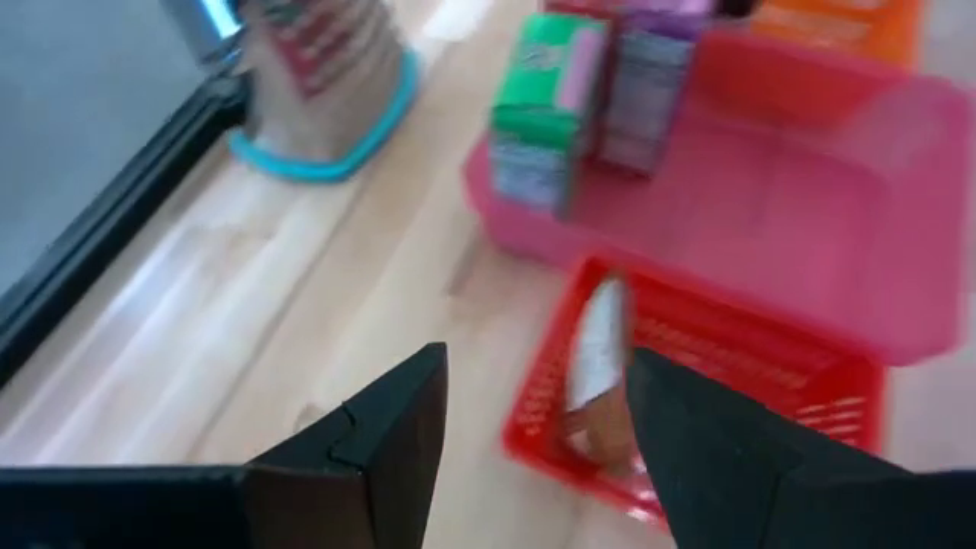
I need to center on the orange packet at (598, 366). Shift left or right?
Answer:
I'd say right.
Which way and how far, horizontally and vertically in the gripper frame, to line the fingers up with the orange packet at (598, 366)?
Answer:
It's 3.3 cm to the right and 4.7 cm down.
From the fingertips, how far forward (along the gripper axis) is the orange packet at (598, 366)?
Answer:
Roughly 8.1 cm.
